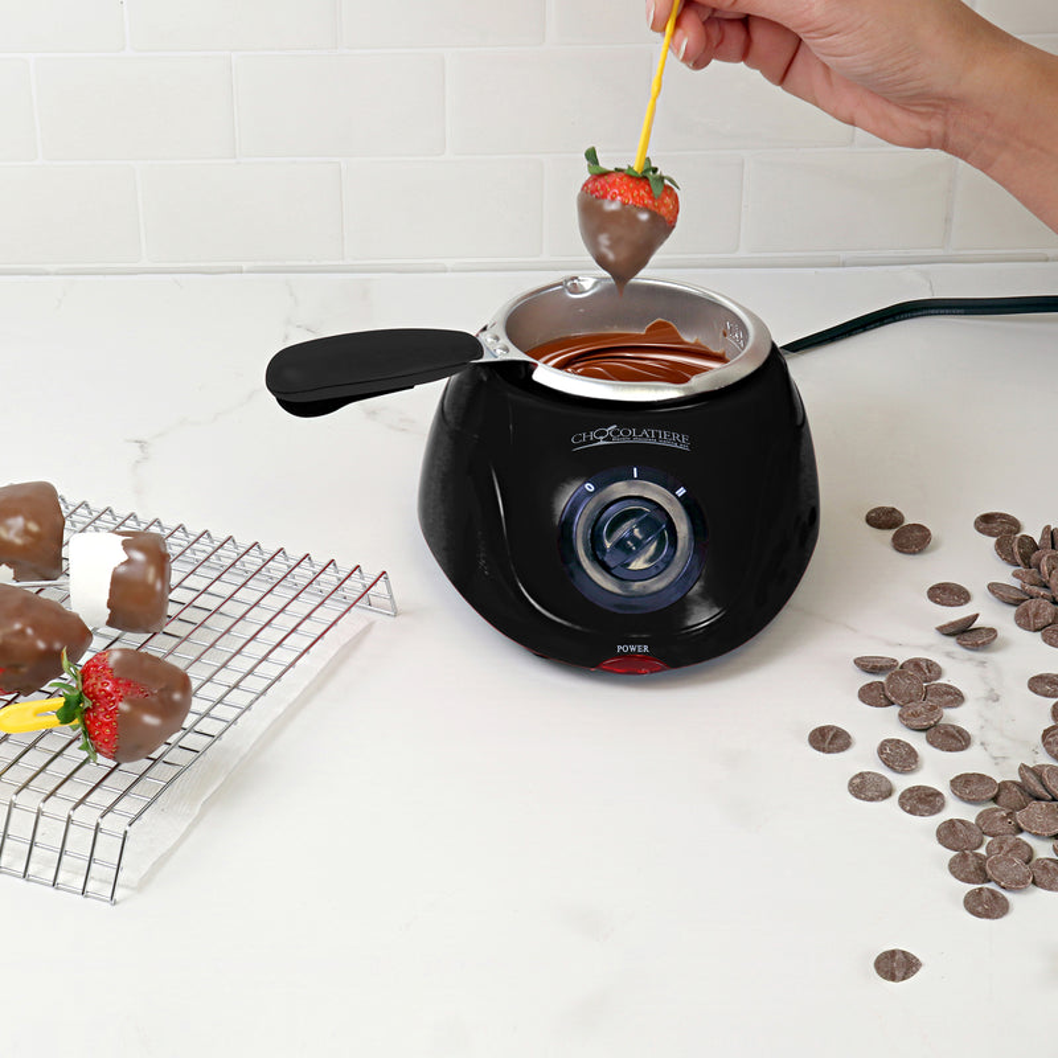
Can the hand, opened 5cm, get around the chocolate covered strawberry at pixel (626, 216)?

yes

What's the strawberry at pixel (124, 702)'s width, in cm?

approximately 3.4cm

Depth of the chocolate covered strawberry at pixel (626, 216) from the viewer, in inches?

approximately 27.8in

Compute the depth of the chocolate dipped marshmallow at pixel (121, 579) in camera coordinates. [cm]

approximately 68.9cm

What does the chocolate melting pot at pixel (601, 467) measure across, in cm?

approximately 12.8cm

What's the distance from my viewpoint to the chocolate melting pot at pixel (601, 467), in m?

approximately 0.693m

